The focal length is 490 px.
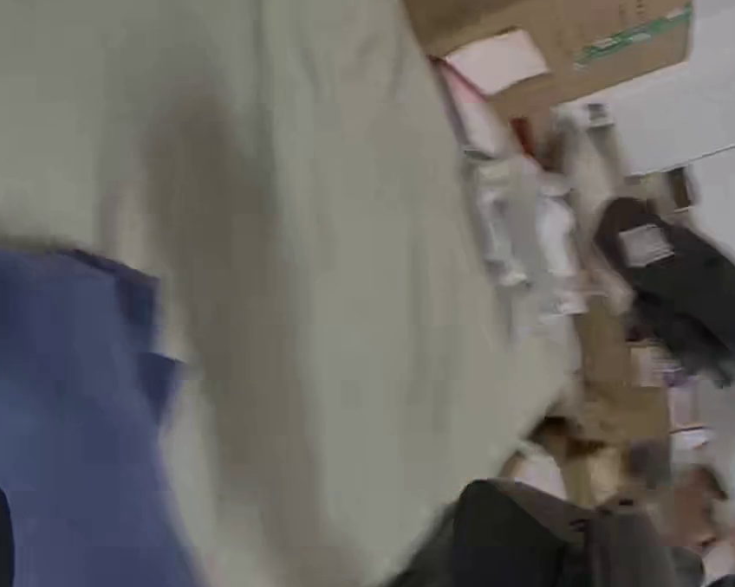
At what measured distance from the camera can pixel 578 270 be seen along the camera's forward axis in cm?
107.7

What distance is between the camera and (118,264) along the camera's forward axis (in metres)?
0.209

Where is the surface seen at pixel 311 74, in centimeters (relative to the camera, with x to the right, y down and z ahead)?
(-4.3, -19.7, 41.5)

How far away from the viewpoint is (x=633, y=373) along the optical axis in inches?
60.11

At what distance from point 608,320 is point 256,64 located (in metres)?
1.536

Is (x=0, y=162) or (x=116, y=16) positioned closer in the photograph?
(x=0, y=162)

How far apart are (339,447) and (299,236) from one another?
0.154 metres

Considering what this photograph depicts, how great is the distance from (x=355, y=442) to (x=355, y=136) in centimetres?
27.6

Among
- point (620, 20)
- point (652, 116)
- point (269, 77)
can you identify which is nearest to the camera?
point (269, 77)

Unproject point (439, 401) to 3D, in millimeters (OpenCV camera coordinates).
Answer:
(75, 107, 493)

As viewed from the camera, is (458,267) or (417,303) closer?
(417,303)

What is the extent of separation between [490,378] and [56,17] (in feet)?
1.962

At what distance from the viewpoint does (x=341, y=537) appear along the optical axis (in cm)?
33.2

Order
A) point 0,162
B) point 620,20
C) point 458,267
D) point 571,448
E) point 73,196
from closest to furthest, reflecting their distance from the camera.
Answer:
point 0,162 < point 73,196 < point 458,267 < point 620,20 < point 571,448

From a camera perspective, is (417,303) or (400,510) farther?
(417,303)

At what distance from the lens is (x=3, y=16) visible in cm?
17.8

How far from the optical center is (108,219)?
0.220m

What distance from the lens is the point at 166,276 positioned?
24.5 cm

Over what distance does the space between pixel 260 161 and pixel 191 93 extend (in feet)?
0.226

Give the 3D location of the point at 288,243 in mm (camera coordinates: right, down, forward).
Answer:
(-54, -34, 336)

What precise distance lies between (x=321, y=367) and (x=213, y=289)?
0.350 feet

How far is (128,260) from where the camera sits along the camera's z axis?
8.91 inches

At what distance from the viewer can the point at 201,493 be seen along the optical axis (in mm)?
238
